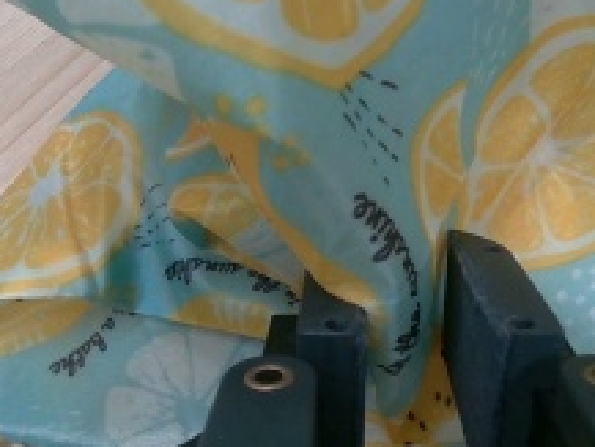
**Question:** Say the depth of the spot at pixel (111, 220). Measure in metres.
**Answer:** 0.14 metres.

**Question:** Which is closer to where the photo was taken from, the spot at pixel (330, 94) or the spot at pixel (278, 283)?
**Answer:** The spot at pixel (330, 94).

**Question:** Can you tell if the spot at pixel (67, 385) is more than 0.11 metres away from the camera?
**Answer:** Yes.

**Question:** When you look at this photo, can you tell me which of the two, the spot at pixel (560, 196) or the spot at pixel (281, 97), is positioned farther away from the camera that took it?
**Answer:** The spot at pixel (560, 196).

